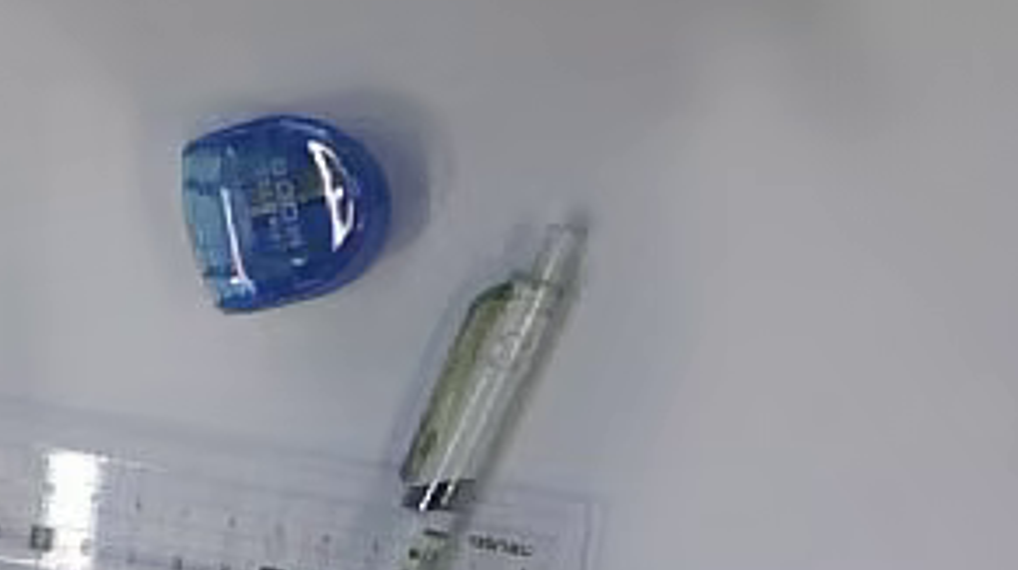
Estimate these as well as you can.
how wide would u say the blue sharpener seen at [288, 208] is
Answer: 4.1cm.
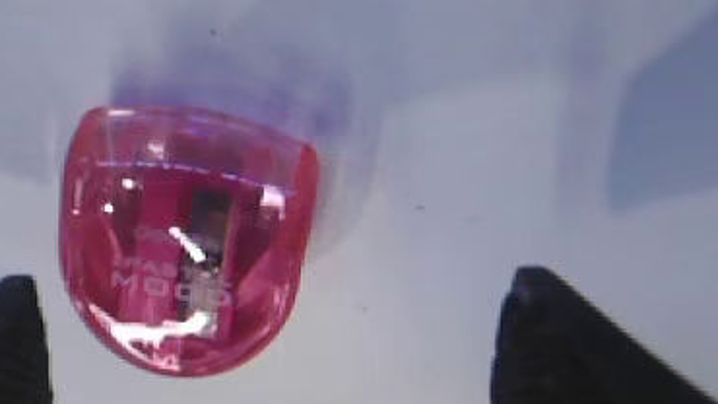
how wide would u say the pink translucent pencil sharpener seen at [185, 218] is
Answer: 3.6cm.
